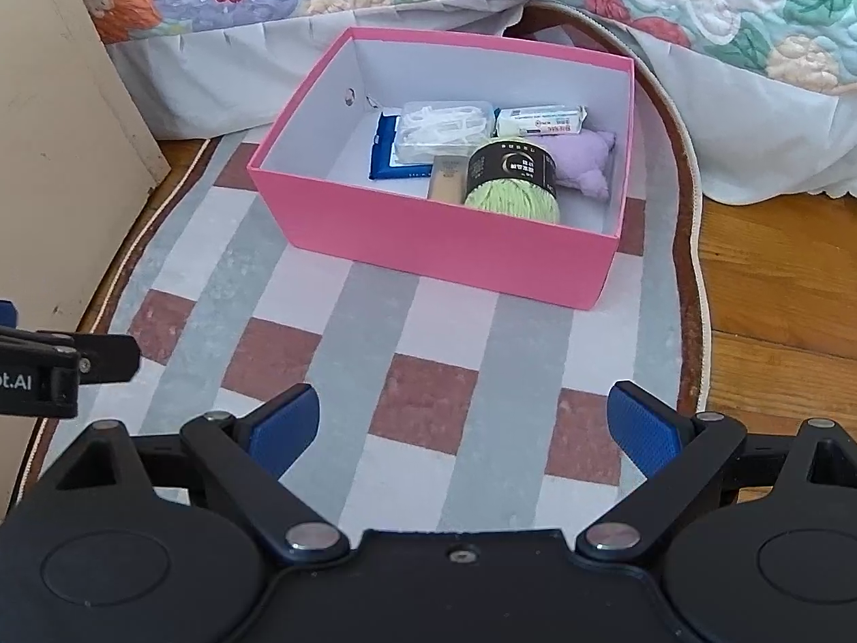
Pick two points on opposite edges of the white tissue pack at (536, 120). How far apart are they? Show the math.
True span ≈ 8.4 cm
Opposite edges: (495, 123), (585, 118)
Span in the image = sqrt((585 - 495)^2 + (123 - 118)^2) = 90 px
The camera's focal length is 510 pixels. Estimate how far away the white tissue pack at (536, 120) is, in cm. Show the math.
Depth = focal length * true span / span in the image = 510 * 8.4 / 90 = 47.6 cm
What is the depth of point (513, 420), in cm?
36.3
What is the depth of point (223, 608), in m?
0.041
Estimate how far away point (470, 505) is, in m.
0.329
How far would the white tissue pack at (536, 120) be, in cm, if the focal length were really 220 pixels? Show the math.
Depth = focal length * true span / span in the image = 220 * 8.4 / 90 = 20.5 cm
